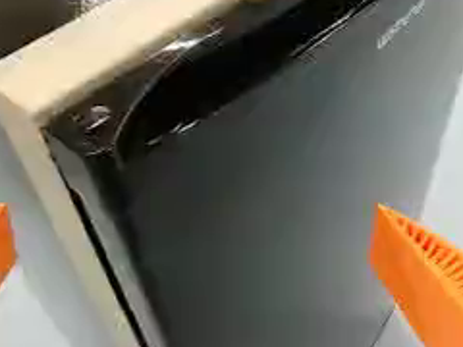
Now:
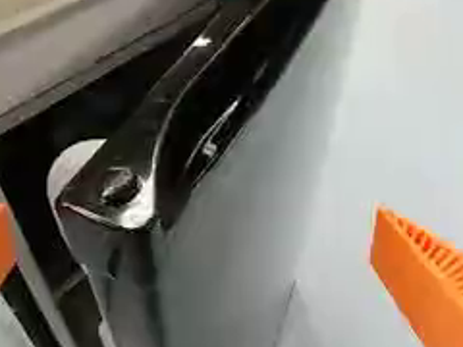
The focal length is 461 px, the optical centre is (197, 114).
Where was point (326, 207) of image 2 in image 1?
hidden
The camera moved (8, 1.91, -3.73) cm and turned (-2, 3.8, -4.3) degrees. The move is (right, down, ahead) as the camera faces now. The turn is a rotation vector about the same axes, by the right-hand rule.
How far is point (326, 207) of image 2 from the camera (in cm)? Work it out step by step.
Match in image 1: hidden, so can't triangulate
Estimated depth: about 107.0 cm
